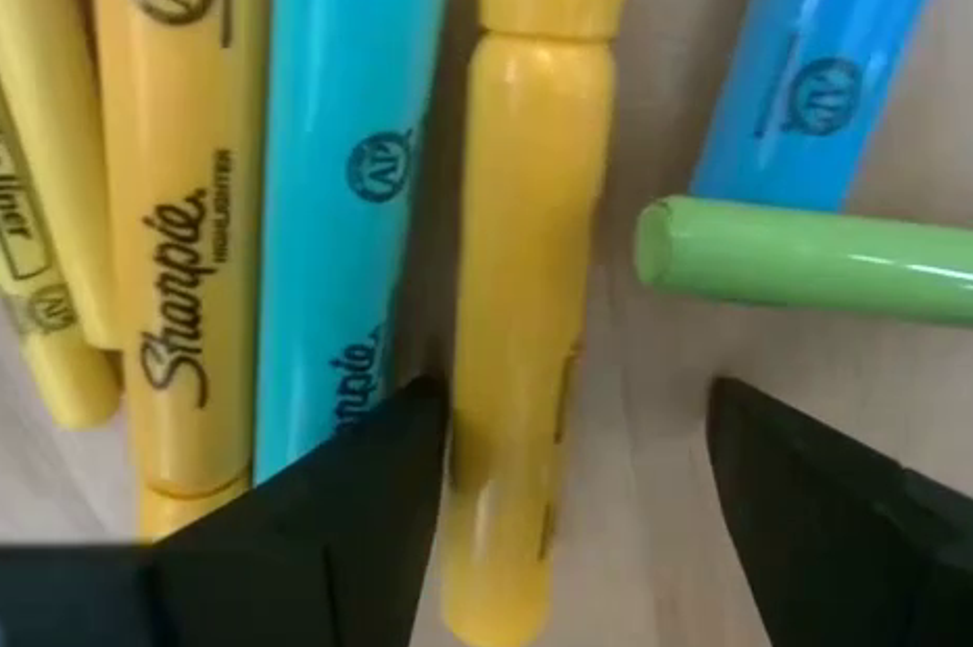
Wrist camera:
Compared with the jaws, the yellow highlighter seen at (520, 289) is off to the left.
